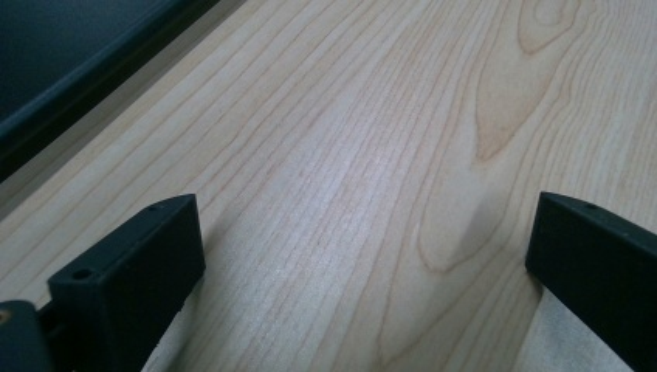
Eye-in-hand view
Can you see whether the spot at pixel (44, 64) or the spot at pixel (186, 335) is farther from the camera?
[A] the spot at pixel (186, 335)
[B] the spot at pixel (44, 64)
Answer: B
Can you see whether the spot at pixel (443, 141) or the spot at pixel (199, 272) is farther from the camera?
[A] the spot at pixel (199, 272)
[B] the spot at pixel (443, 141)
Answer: B
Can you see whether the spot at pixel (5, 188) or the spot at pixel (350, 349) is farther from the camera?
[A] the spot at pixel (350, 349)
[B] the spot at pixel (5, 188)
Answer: B
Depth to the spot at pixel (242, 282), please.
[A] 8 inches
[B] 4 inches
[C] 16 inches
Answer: B
